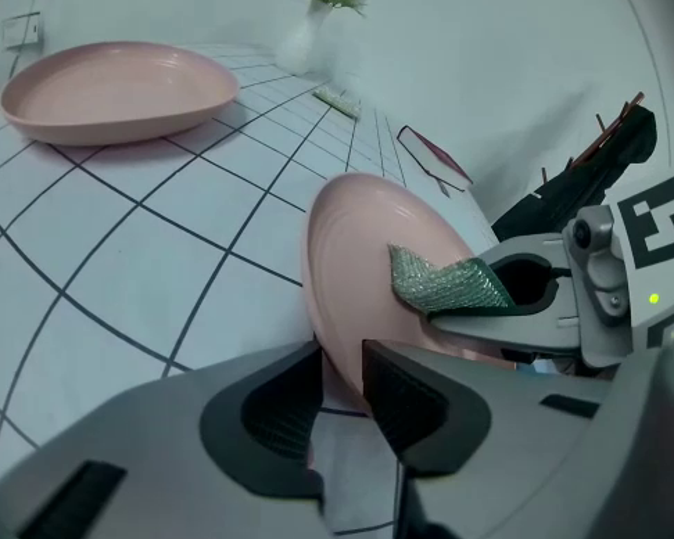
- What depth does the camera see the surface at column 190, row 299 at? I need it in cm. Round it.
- 10 cm.
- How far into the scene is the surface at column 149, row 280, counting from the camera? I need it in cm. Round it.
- Roughly 9 cm.
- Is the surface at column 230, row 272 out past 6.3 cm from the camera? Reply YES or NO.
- YES.
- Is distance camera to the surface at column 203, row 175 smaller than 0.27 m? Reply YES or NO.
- YES.
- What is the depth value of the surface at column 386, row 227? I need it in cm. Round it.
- 21 cm, roughly.
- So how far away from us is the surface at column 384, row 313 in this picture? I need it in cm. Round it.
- That's 15 cm.
